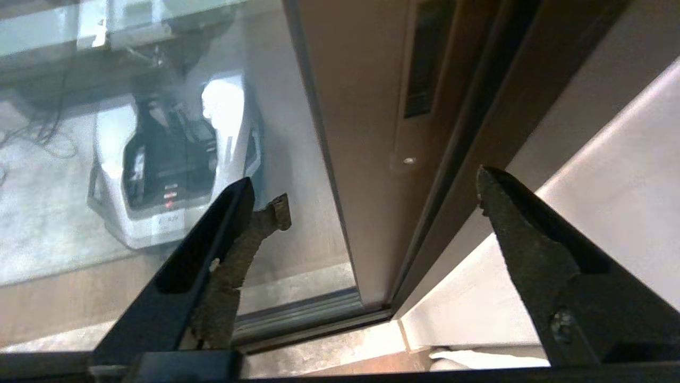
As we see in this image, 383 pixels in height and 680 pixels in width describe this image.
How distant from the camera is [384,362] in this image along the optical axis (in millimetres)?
1082

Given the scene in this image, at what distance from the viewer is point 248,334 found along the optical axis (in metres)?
1.116

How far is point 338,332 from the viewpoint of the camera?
3.646ft
